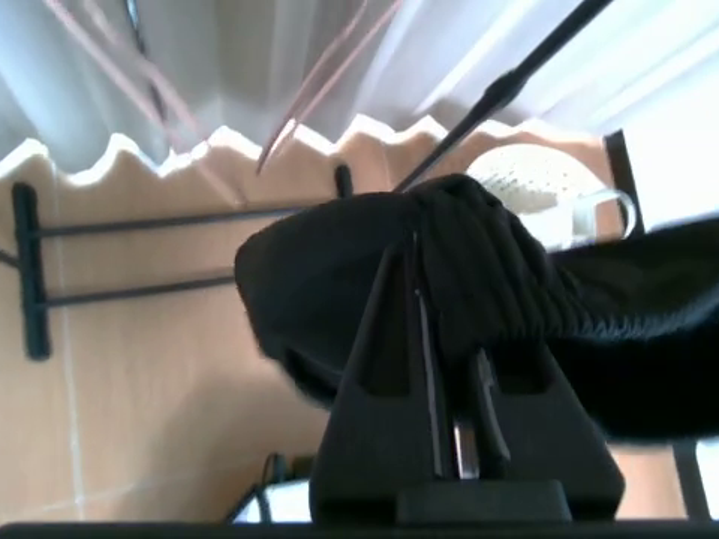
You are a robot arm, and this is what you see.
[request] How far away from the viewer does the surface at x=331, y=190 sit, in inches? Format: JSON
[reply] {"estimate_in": 54.1}
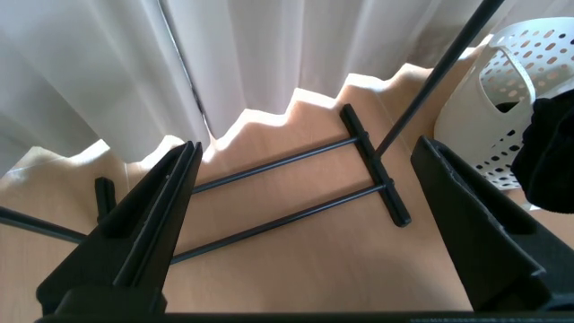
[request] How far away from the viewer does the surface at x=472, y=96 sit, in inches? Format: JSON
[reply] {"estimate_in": 27.1}
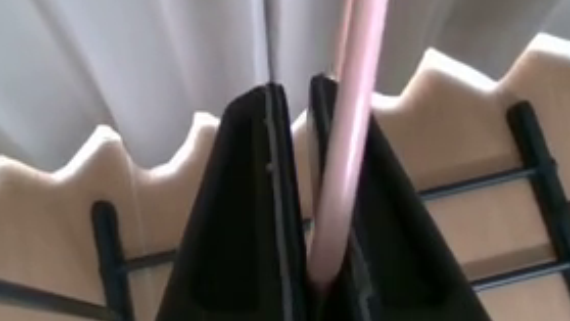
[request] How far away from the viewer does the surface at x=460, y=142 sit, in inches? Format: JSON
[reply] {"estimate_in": 47.3}
